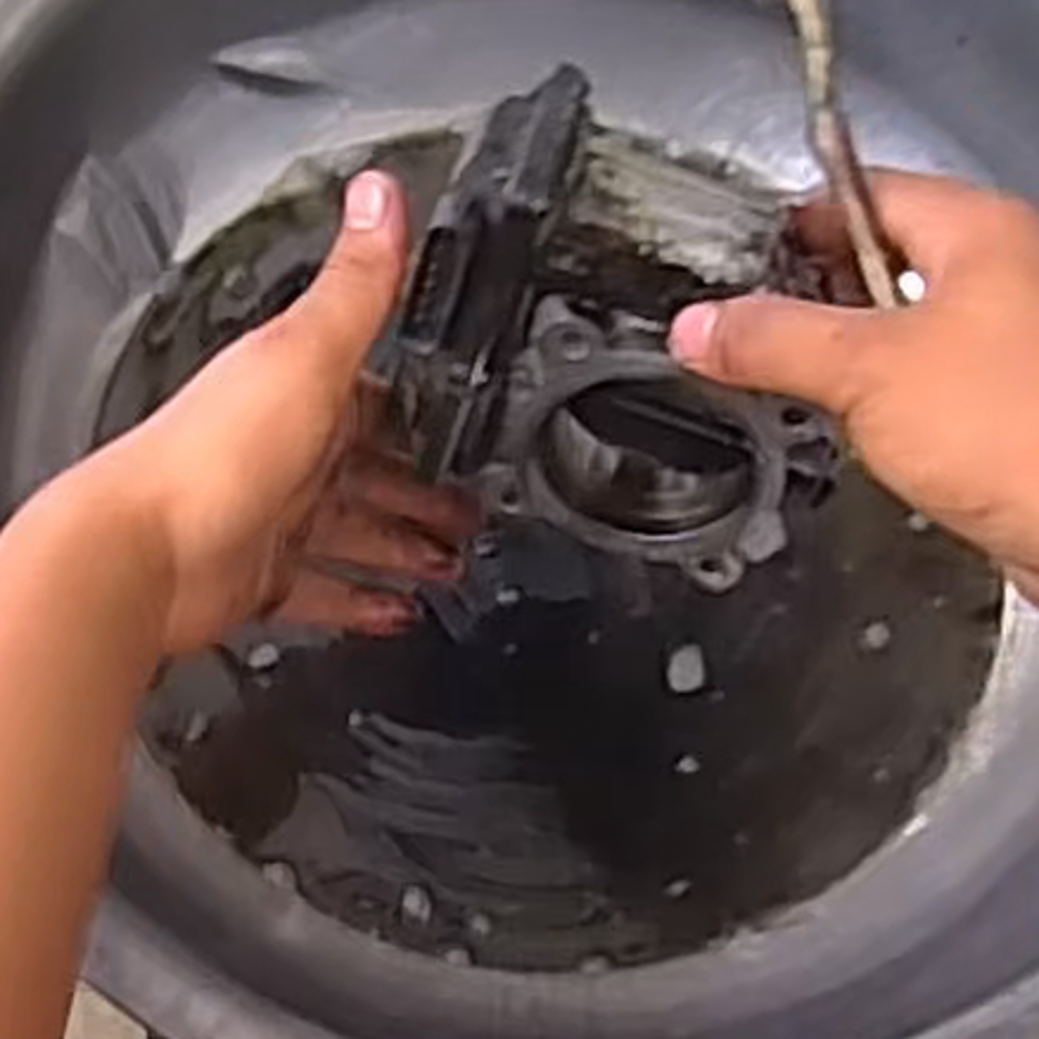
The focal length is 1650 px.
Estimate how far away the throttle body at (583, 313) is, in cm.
48.5
